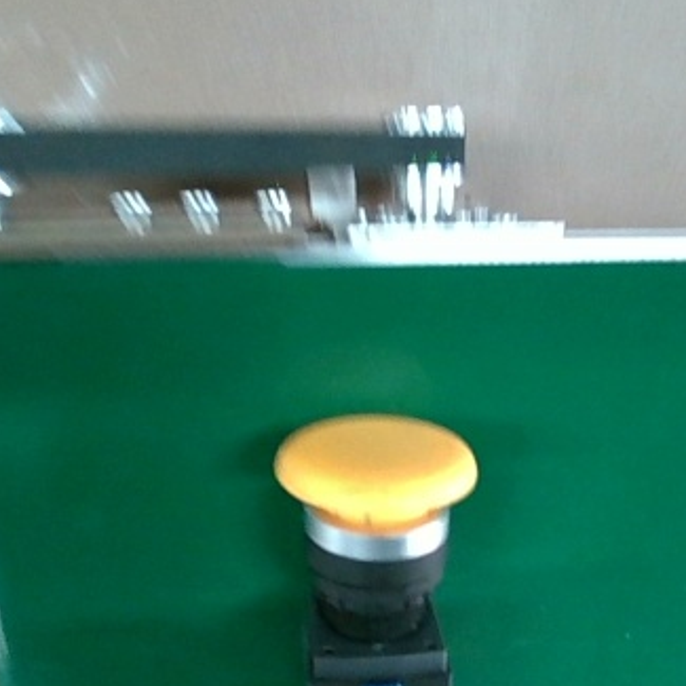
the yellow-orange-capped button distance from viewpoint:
6 inches.
